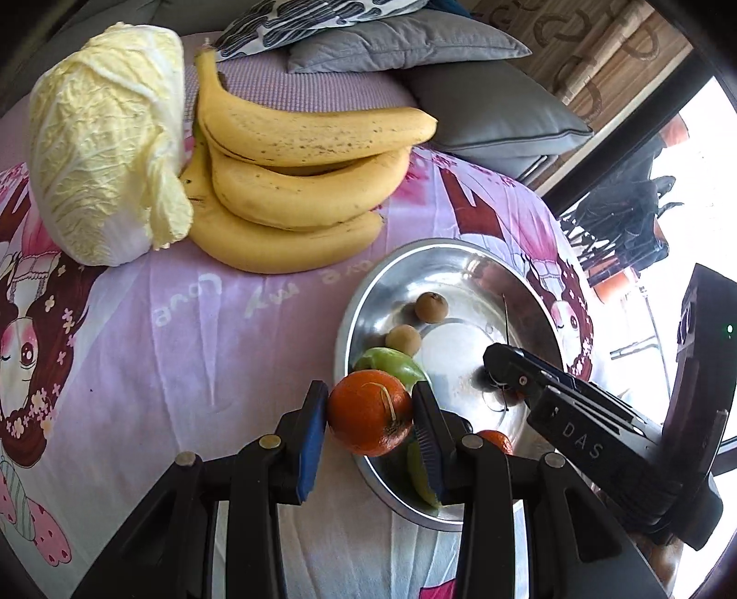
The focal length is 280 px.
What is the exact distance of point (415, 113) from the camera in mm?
173

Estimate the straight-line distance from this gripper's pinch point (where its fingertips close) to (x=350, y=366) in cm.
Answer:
4.5

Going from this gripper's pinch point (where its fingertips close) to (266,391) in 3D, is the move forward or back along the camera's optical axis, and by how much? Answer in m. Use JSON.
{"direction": "forward", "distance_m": 0.040}

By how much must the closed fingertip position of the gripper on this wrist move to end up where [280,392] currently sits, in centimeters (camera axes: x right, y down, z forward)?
(-5.6, 1.5, 4.3)

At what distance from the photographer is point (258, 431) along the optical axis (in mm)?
159

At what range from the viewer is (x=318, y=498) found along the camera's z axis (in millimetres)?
154

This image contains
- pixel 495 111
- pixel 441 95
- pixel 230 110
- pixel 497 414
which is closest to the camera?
pixel 230 110

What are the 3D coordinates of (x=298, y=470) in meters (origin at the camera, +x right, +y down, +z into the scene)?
(-0.020, 0.044, 0.071)

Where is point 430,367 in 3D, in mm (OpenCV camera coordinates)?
(51, 41, 220)

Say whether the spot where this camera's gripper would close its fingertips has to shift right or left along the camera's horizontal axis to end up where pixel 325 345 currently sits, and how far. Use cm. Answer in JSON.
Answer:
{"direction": "left", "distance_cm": 2.9}

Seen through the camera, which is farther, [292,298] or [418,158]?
[418,158]

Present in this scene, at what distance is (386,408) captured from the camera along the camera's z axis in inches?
4.17

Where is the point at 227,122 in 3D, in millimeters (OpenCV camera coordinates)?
(-77, -107, 114)

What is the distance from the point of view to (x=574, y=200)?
68.7 cm

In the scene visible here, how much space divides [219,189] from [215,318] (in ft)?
0.280

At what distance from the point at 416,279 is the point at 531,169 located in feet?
1.414

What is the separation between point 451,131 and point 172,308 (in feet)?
1.424

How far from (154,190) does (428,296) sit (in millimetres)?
196

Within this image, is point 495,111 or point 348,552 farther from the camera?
point 495,111

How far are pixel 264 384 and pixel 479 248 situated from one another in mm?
212

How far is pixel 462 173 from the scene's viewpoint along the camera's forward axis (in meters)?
0.351

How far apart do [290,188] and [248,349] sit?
0.355ft

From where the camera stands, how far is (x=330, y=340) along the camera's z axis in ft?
0.651

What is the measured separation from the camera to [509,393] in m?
0.240

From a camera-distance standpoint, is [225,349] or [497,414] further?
[497,414]

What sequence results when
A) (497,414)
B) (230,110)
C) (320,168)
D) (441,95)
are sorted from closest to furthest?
(230,110), (320,168), (497,414), (441,95)

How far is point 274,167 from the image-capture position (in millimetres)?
161
